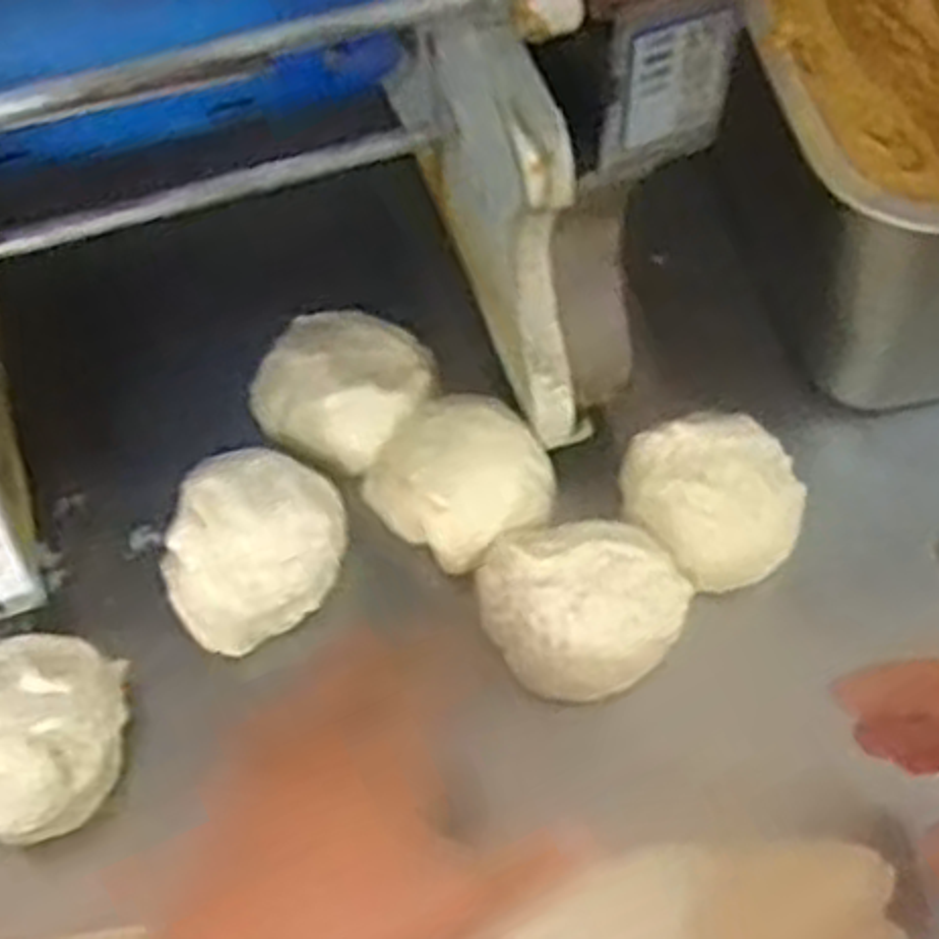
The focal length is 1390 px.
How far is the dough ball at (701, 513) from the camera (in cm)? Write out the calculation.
Edges: (621, 501), (806, 501)
True size ≈ 7.4 cm
Apparent size = 806 − 621 = 185 px
Distance = focal length × true size / apparent size = 1390 × 7.4 / 185 = 55.6 cm
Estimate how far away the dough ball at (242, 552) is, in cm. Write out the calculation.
Edges: (240, 448), (240, 657)
True size ≈ 8.1 cm
Apparent size = 657 − 448 = 209 px
Distance = focal length × true size / apparent size = 1390 × 8.1 / 209 = 53.9 cm
